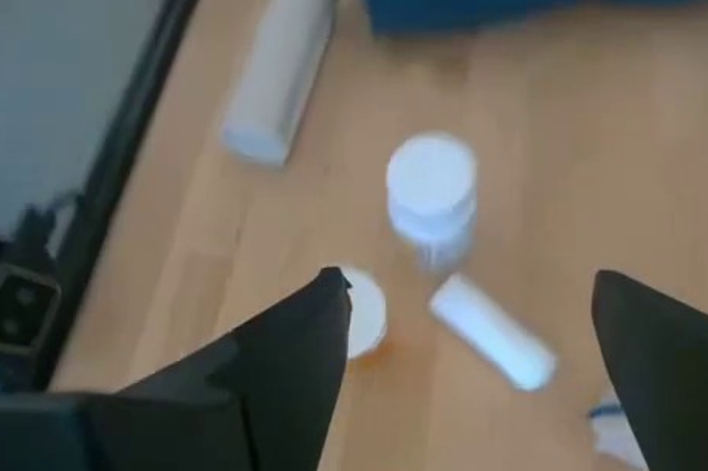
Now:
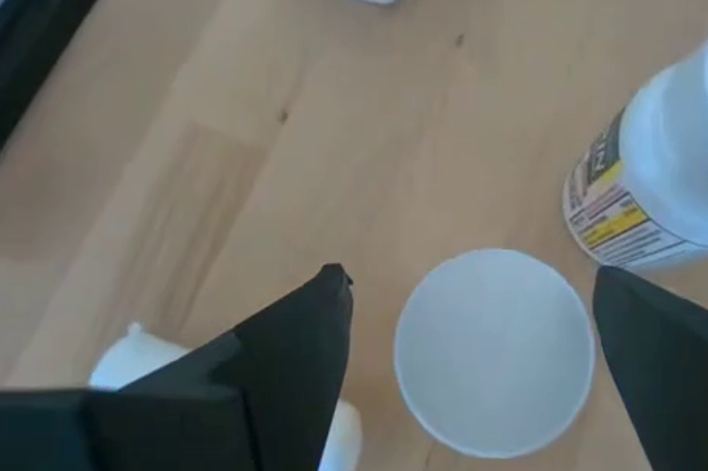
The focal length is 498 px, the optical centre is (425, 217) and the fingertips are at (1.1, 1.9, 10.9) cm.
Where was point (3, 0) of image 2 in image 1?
[71, 221]
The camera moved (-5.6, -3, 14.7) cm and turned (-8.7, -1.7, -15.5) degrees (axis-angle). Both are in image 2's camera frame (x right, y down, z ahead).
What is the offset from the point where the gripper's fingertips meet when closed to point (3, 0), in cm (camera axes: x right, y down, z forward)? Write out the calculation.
Same point in image 1: (71, 221)
Lens distortion: small
Corrected for the turn = (71, 221) rotated by (8.7, 1.7, 15.5) degrees = (106, 53)
Parallax in x = 106 - 3 = 103 px
Pixels from centre = 106 - 425 = -319 px
Depth = (focal length * move right - pixels from centre * move ahead) / parallax = (498 * (-5.6) - (-319) * 14.7) / 103 = (-2788.8 - (-4689.3)) / 103 = 1900.5 / 103 = 18.5 cm
Right of the camera ~ -15.9 cm
Down from the camera ~ -8.1 cm
Offset = (right, down, depth) - fingertips = (-15.9, -8.1, 18.5) - (1.1, 1.9, 10.9) = (-17.0, -10.0, 7.6) cm
If I closed now, would that point be between the fingertips? no
